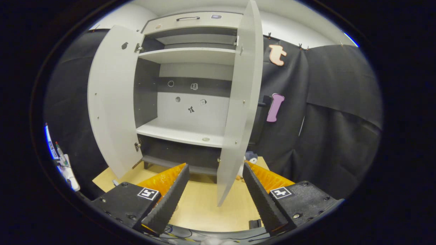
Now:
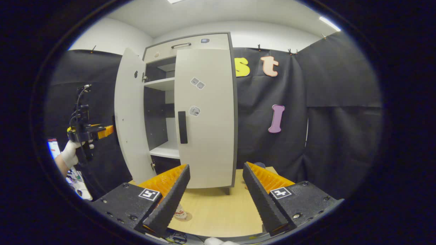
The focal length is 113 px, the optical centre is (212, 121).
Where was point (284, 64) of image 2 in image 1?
[292, 56]
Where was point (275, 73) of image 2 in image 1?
[281, 62]
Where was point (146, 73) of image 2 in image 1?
[142, 44]
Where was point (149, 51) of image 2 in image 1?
[151, 23]
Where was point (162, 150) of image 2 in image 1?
[149, 128]
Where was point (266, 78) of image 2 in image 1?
[271, 65]
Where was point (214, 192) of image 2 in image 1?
[201, 178]
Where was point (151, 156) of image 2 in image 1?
[137, 135]
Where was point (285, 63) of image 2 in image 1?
[293, 55]
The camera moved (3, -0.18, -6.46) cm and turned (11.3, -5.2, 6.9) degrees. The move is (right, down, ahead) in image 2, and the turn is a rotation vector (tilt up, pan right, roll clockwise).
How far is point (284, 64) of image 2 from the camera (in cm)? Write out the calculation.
In image 1: (292, 56)
Lens distortion: too large to triangulate
Depth by eye ≈ 86.6 cm
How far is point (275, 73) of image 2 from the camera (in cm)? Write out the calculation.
In image 1: (281, 62)
Lens distortion: too large to triangulate
Depth by eye ≈ 90.4 cm
